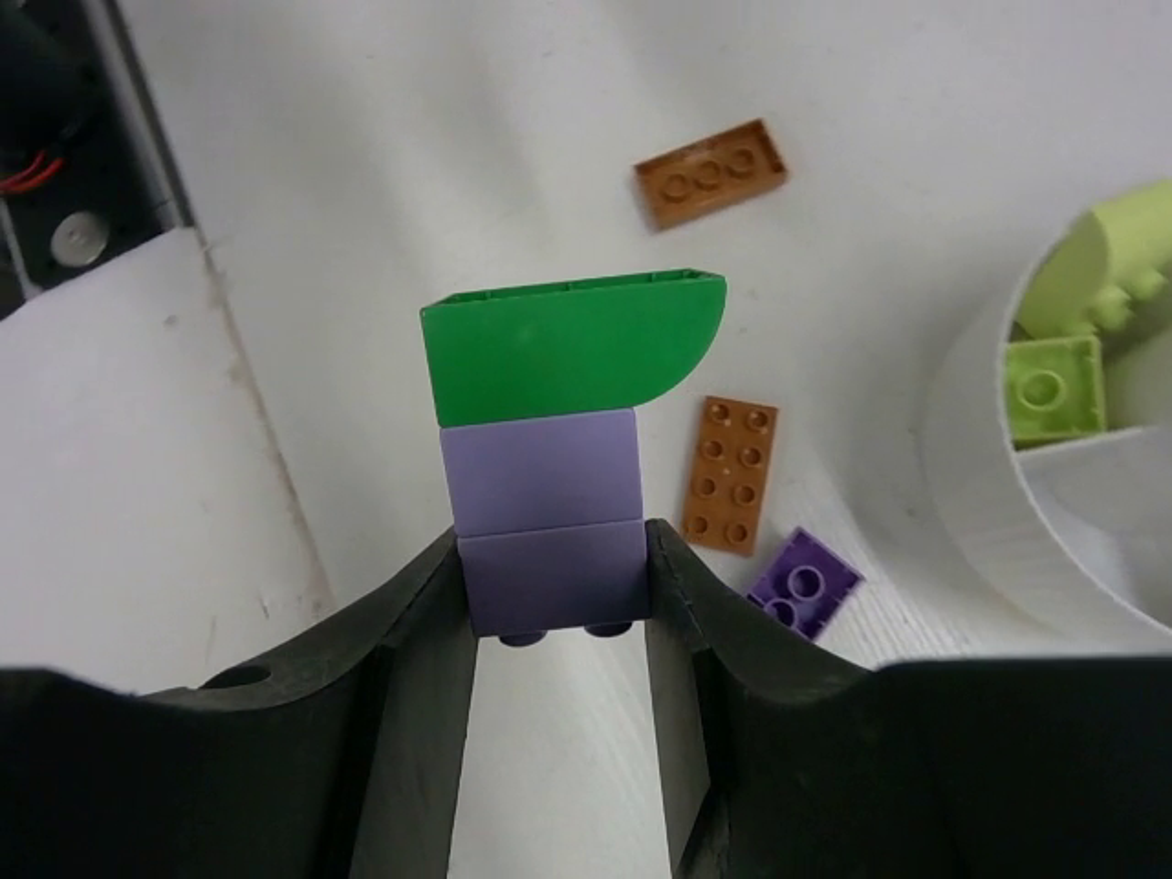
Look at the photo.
Ignoring how they appear in the image, which is smaller: the lilac brick near 559,471 or the orange plate near 735,165?
1. the lilac brick 2. the orange plate
=> 1
Where the orange plate near 735,165 is the reference, is the lilac brick near 559,471 right or left of it in the photo?
1. right 2. left
=> 2
Someone wants to drag the purple brick near 808,581 to the lilac brick near 559,471. Do they drag it right or left in the picture?
1. right 2. left
=> 2
The purple brick near 808,581 is the goal; which way does the lilac brick near 559,471 move relative to the camera: farther or closer?
1. farther 2. closer
=> 1
would the orange plate near 735,165 travel farther from the camera or closer to it on its way to the lilac brick near 559,471?
1. farther 2. closer
=> 2
Judging by the image, which way, down or up, should the orange plate near 735,165 go to reach the purple brick near 808,581?
1. up 2. down
=> 2
On the screen, to get to the orange plate near 735,165, which vertical direction does the lilac brick near 559,471 need to take?
1. down 2. up
=> 2
